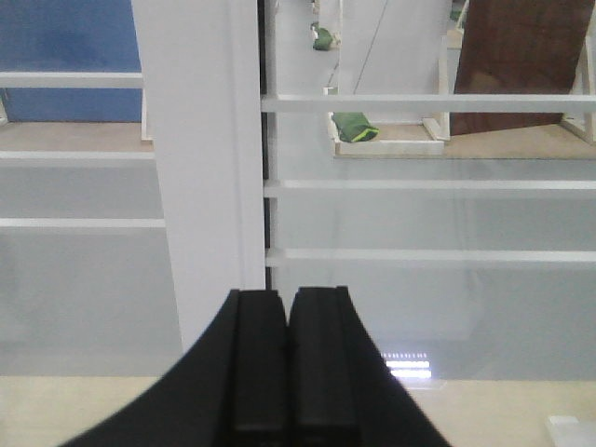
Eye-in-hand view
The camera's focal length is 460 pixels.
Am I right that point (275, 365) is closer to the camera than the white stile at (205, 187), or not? yep
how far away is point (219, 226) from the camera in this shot 36.3 cm
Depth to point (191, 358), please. 8.6 cm
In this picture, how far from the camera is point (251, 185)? 34.7 cm
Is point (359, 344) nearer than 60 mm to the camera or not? nope
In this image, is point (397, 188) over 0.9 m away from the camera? nope
